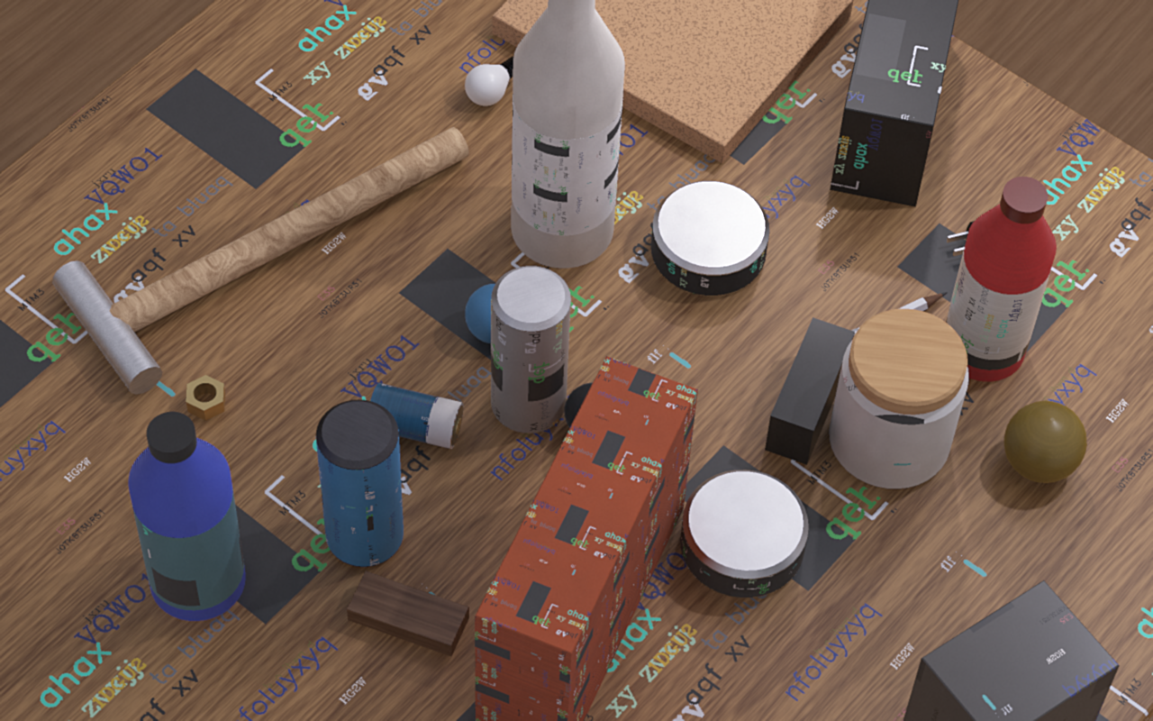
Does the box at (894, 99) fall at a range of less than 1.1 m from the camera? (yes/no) no
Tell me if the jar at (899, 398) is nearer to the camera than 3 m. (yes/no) yes
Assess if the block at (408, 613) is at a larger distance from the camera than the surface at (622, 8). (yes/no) no
